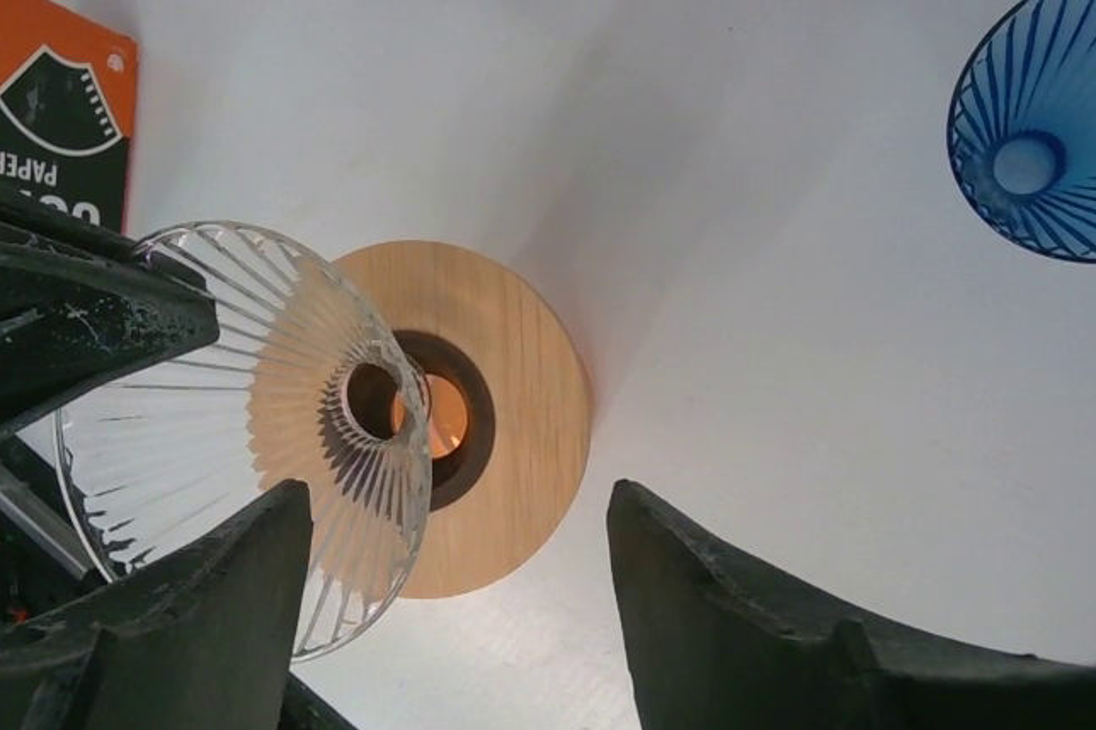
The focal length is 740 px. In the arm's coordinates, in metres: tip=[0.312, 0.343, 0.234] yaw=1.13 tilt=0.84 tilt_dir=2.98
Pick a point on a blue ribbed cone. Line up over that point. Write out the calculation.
Blue ribbed cone: pixel (1064, 126)
Spot straight below the gripper: (539, 440)
Error right in the picture ≈ 0.176 m
Error up in the picture ≈ 0.112 m
Picture right, in the arm's axes = (cos(yaw), sin(yaw)) = (cos(1.13), sin(1.13)) = (0.427, 0.904)
Picture up, in the arm's axes = (-sin(yaw), cos(yaw)) = (-0.904, 0.427)
Move = error right · picture right + error up · picture up = 0.176 · (0.427, 0.904) + 0.112 · (-0.904, 0.427) = (-0.026, 0.207) m
New position = tip + move = (0.312, 0.343) + (-0.026, 0.207) = (0.286, 0.550) m
Distance to move = √((-0.026)² + 0.207²) = 0.209 m
Lined up already (within 0.02 m)? 0.209 ≥ 0.02, so no
